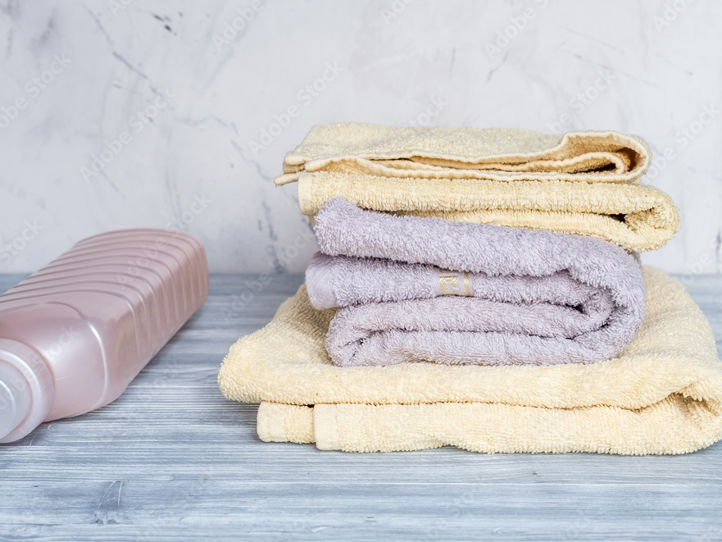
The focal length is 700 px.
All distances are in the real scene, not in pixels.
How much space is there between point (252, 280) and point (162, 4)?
438 mm

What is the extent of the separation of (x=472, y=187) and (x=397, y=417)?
8.4 inches

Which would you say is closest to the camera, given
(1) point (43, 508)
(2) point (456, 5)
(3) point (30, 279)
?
(1) point (43, 508)

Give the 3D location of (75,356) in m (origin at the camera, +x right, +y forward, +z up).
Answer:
(-0.25, 0.61, -0.08)

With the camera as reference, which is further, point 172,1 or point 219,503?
point 172,1

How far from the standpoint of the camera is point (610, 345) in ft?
1.98

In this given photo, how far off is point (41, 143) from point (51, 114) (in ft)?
0.17

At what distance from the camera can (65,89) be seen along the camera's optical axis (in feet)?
3.55

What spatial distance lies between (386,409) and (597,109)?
0.67m

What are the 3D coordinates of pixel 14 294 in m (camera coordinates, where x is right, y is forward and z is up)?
(-0.36, 0.72, -0.02)

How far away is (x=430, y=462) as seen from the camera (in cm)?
58

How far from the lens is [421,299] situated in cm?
63

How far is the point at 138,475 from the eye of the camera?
0.57 metres

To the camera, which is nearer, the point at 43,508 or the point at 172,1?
the point at 43,508

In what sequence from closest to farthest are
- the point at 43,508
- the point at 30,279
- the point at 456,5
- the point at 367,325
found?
the point at 43,508
the point at 367,325
the point at 30,279
the point at 456,5

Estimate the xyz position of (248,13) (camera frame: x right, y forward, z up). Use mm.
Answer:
(-167, 1030, 382)

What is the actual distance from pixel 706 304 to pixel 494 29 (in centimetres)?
49

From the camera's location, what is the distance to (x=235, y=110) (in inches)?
42.2

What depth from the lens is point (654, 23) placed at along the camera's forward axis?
101 centimetres

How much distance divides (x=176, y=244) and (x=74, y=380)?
0.32 m

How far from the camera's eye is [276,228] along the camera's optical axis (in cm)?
113

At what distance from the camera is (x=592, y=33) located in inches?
40.0

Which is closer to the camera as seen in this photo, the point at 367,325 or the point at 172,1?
the point at 367,325
